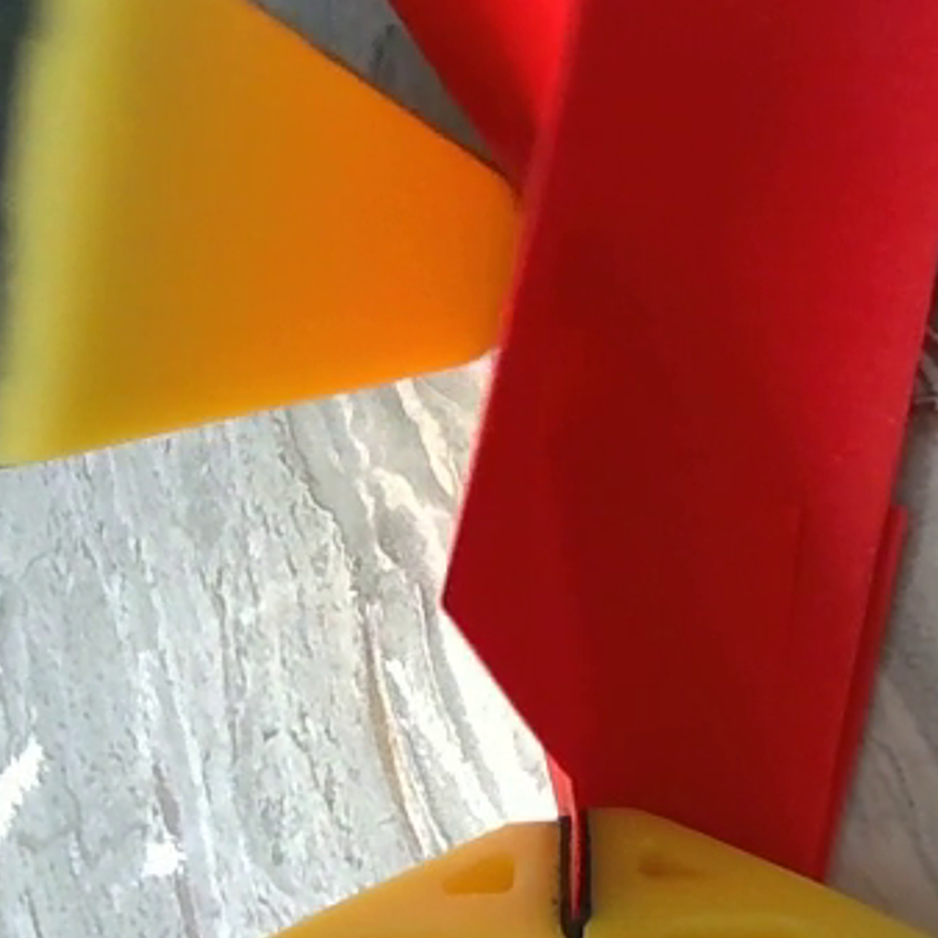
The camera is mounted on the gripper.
**Compute the x-y correction (gripper frame, no approach) needed to point the gripper at the folded strip @ (781, 295).**
Roughly 15 mm right and 49 mm up.

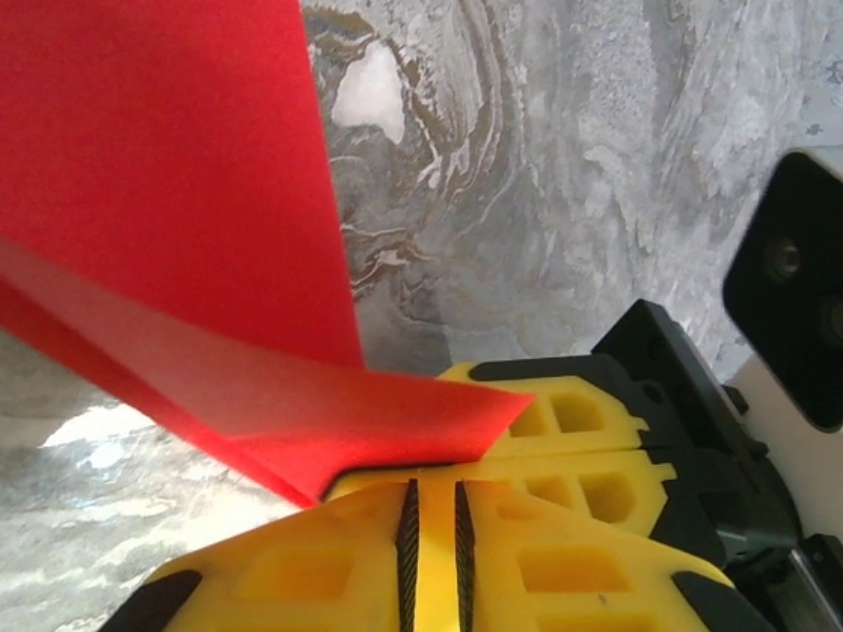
**Compute the x-y correction (gripper frame, no approach) needed to point the gripper at the red paper @ (136, 154).**
Roughly 41 mm left and 54 mm up.

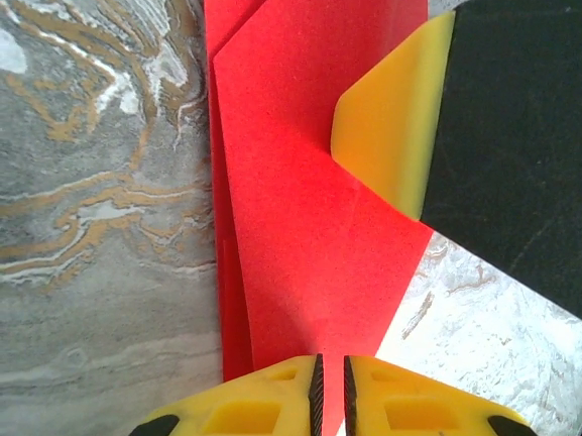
**Compute the x-y correction (gripper frame, no approach) needed to point the gripper at the paper @ (302, 237).**
Roughly 9 mm left and 23 mm up.

